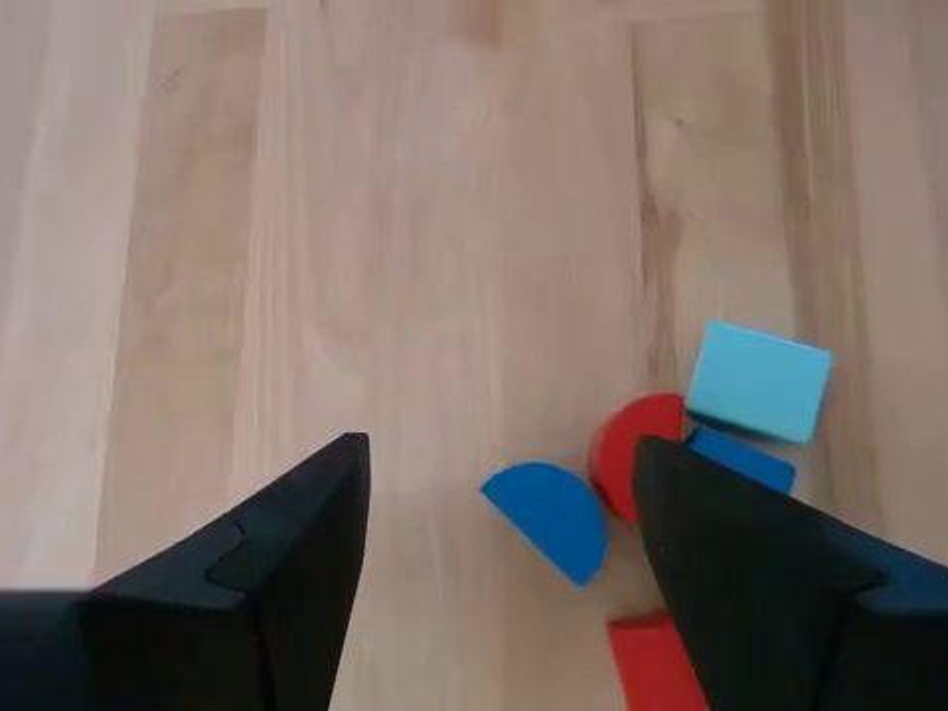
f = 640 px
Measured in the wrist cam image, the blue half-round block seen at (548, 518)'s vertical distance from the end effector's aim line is 4.5 centimetres down.
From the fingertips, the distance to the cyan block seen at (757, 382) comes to 11.4 centimetres.
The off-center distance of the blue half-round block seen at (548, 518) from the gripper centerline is 1.9 centimetres right.
